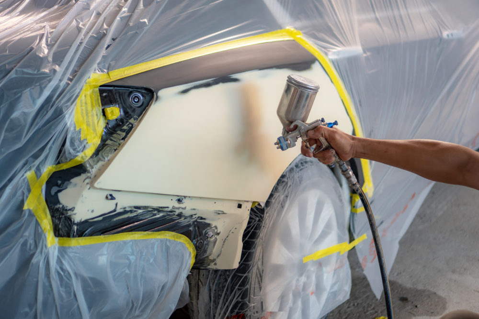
* **the metal paint cup depth:** 5 feet
* **distance from camera to the spray paint gun located at (297, 117):** 5 feet
* **the metallic canister lid distance from viewpoint:** 5 feet
